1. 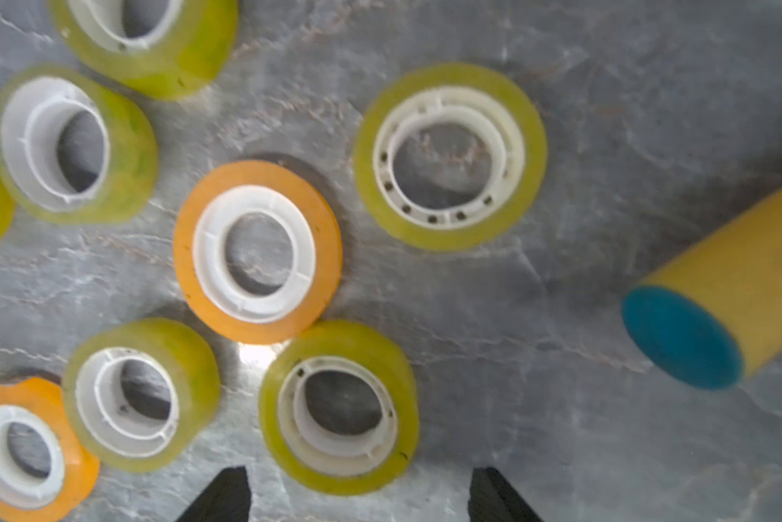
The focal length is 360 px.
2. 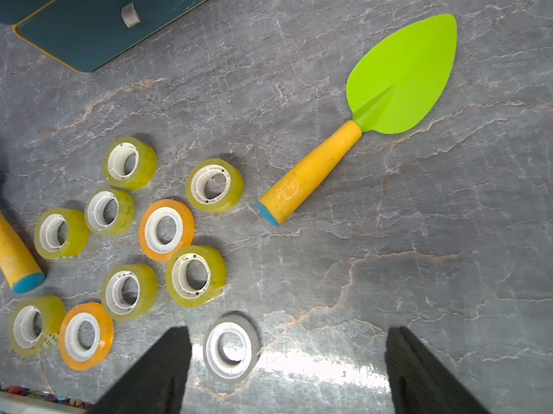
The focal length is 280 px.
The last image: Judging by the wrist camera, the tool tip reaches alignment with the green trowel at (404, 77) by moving up.
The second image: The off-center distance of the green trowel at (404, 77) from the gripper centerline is 10 centimetres right.
